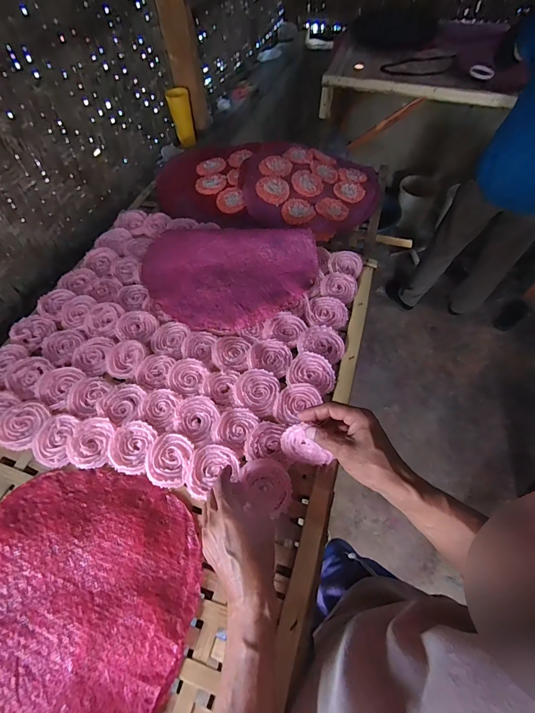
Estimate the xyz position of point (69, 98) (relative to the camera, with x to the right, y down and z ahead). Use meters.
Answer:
(-0.425, -0.554, 0.731)

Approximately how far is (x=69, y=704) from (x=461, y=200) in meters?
1.564

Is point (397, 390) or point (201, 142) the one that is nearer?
point (201, 142)

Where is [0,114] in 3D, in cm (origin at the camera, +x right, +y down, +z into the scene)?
(-48.3, -43.7, 61.4)

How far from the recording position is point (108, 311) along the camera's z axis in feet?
2.054

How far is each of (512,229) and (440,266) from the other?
0.890 ft

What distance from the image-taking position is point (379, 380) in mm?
1489

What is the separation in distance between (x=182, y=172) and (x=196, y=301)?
45.7 cm

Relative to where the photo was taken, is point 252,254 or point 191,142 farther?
point 191,142

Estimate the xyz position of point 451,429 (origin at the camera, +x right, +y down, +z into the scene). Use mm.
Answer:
(762, 300, 1405)

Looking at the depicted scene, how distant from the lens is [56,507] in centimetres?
46.0

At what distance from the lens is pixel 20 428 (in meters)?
0.516

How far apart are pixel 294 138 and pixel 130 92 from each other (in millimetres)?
1231

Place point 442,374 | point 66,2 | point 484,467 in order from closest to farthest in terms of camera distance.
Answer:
point 66,2
point 484,467
point 442,374

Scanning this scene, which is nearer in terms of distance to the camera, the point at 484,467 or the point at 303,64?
the point at 484,467

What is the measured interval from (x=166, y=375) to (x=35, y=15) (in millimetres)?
697

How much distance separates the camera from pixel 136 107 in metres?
0.926

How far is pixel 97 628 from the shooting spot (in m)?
0.387

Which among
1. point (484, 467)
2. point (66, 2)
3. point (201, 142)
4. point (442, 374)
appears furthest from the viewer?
point (442, 374)

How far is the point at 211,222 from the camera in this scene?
0.757 metres

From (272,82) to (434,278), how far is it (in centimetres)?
106.7

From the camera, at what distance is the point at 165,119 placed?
3.429 ft

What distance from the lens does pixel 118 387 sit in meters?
0.542
